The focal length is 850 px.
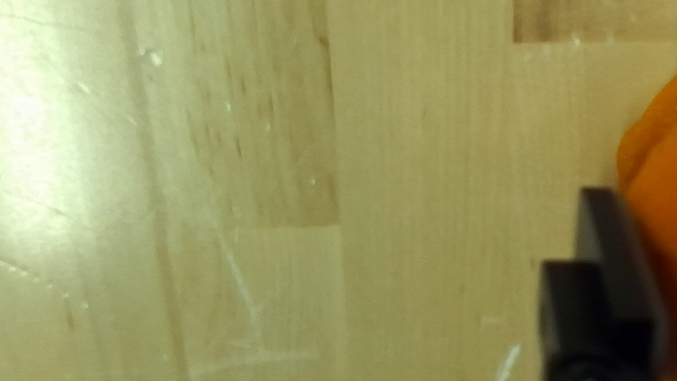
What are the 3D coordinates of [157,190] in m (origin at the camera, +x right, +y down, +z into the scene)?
(-0.035, 0.000, 0.178)

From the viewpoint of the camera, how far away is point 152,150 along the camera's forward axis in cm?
17.5

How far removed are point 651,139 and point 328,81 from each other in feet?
0.207

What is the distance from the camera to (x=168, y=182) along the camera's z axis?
0.177 meters

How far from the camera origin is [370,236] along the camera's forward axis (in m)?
0.178

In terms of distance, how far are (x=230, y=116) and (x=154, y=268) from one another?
3.7 centimetres

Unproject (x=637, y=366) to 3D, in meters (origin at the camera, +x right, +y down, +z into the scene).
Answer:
(0.040, 0.023, 0.109)

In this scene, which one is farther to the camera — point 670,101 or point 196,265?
point 196,265

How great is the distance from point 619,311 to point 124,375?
0.121 meters

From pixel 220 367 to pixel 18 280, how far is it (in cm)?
4.4

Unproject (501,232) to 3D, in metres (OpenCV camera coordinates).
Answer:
(0.034, 0.009, 0.175)

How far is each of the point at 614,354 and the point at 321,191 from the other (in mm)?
82

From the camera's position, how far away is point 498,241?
0.578 feet

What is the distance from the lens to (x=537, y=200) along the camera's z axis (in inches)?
6.79

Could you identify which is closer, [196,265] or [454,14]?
[454,14]

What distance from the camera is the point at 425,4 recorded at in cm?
16.2

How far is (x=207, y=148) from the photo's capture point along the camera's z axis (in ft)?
0.571

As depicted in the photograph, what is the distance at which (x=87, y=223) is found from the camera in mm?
181

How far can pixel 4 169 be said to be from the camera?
0.585 ft

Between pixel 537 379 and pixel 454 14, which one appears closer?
pixel 454 14
